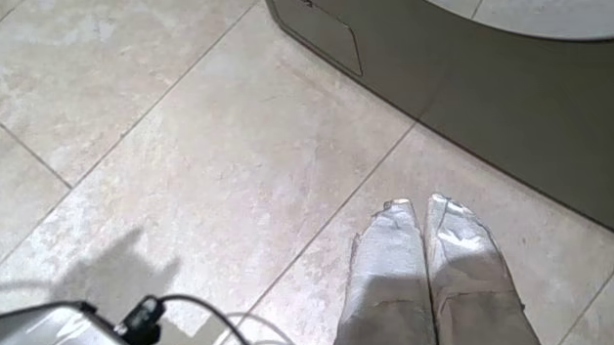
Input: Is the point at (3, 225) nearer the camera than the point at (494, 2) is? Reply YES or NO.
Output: NO.
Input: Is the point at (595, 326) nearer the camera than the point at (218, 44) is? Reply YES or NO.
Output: YES.
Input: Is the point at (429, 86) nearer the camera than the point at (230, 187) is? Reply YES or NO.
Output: YES.
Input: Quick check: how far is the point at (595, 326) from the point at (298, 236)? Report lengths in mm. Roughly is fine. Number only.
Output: 403
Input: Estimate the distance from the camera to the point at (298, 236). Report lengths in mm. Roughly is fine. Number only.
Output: 872
